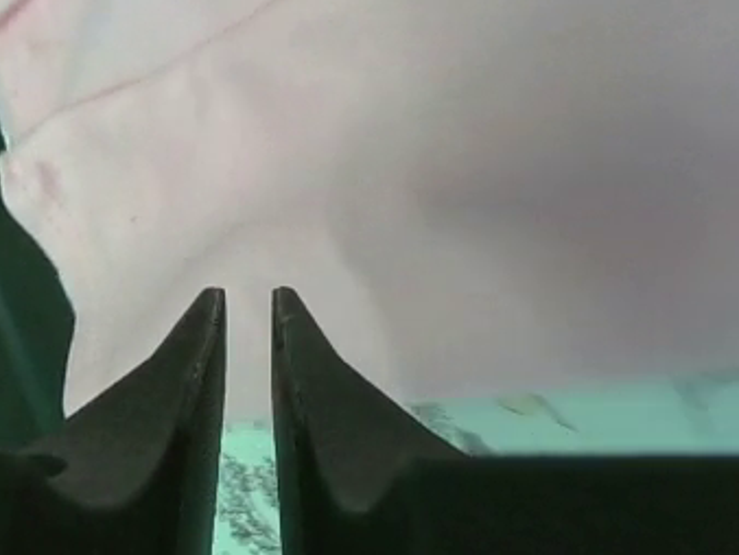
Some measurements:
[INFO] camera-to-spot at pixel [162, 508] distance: 6.8 centimetres
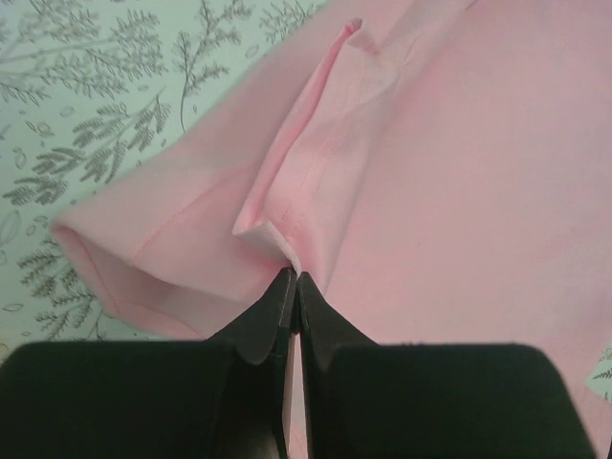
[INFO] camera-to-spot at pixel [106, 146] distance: 23.2 centimetres
